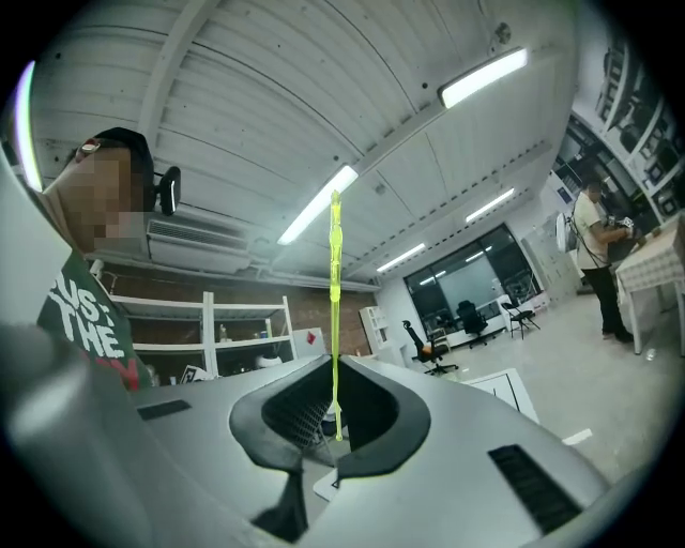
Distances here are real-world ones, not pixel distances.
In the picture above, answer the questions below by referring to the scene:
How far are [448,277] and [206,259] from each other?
18.500 feet

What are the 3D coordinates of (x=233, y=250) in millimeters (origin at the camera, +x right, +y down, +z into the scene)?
(-1397, -324, 1883)

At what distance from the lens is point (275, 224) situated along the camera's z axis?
2.109 meters

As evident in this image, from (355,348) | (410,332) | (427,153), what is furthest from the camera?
(355,348)

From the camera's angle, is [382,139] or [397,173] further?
[397,173]

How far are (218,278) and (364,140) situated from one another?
2.704m

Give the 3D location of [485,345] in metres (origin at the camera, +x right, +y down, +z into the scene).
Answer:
(3.195, 1.536, 2.704)

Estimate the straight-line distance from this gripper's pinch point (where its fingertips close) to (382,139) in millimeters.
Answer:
1990

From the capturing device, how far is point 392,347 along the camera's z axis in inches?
141.55

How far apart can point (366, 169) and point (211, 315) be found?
217.7 centimetres

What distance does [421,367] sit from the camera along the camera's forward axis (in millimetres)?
3270

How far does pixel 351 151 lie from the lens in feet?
4.724

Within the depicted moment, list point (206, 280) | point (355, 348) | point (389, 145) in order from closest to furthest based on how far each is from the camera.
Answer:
point (389, 145) < point (206, 280) < point (355, 348)

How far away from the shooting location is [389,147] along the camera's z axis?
4.238 feet

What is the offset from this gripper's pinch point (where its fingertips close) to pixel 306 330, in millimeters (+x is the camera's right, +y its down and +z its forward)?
(-485, 736, 2142)

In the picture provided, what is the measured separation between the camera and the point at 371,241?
3218mm

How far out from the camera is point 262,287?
8.929 ft

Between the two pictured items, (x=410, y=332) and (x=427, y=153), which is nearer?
(x=427, y=153)

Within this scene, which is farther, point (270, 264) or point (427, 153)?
point (270, 264)

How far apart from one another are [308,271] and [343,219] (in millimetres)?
1612

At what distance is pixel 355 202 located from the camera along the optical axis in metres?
2.166

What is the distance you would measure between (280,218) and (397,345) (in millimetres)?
3880

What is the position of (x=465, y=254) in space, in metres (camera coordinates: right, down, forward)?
(3.679, -0.638, 4.085)

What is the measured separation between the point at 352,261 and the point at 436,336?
3133mm

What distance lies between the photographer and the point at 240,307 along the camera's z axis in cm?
171.4

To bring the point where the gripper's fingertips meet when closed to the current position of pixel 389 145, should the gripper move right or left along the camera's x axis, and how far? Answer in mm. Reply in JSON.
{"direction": "right", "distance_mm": 482}

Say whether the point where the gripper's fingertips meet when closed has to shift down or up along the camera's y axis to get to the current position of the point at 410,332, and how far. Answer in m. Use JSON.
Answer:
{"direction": "down", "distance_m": 1.026}
